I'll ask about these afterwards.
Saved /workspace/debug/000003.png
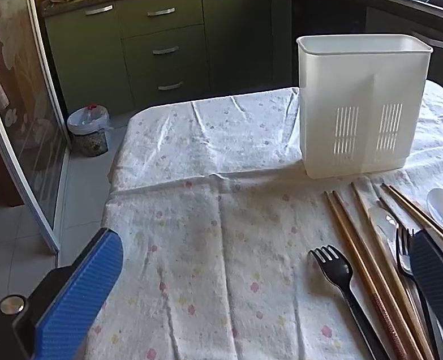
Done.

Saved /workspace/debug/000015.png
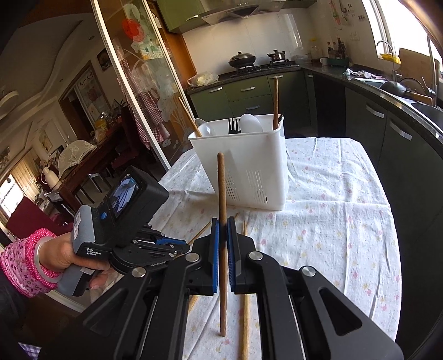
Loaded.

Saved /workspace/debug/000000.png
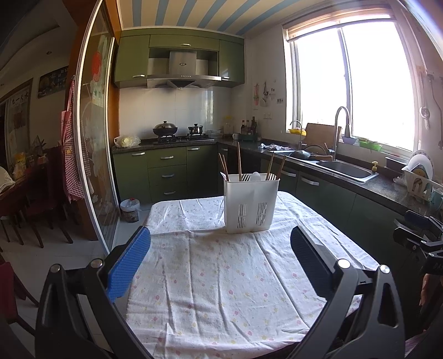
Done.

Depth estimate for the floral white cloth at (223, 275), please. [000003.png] 31.4 cm
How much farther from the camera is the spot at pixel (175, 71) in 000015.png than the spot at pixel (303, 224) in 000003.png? 111.7 cm
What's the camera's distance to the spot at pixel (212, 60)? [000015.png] 183.2 cm
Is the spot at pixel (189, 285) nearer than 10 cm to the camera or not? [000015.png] Yes
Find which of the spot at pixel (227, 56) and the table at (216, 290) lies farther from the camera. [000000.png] The spot at pixel (227, 56)
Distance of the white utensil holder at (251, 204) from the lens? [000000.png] 43.8 cm
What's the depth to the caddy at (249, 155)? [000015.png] 23.1 cm
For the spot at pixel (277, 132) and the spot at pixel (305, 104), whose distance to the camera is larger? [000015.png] The spot at pixel (305, 104)
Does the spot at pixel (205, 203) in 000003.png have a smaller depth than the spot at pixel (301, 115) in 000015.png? Yes
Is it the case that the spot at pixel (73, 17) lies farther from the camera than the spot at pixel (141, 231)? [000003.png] Yes
